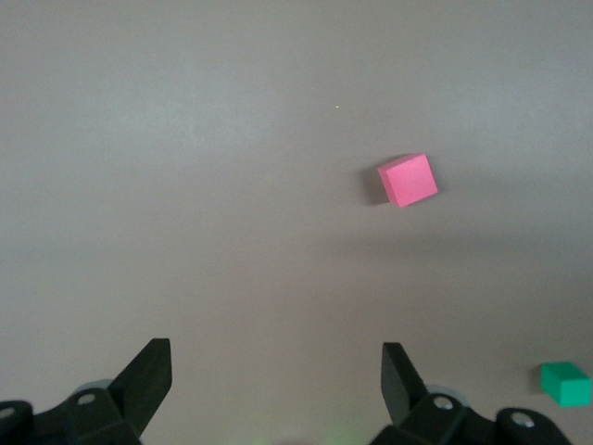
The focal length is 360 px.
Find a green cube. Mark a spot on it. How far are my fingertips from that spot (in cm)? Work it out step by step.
Where the fingertips would meet: at (276, 362), depth ≈ 16.4 cm
Green cube: at (565, 382), depth ≈ 58.4 cm
Forward = object depth − fingertip depth = 58.4 − 16.4 = 42.0 cm
Right of the fingertips ≈ 44.7 cm
Down from the fingertips ≈ 19.3 cm
Distance = √(forward² + right² + down²) = √(42.0² + 44.7² + 19.3²) = 64.3 cm
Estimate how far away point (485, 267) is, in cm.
59.8
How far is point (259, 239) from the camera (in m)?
0.594
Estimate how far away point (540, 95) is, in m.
0.539
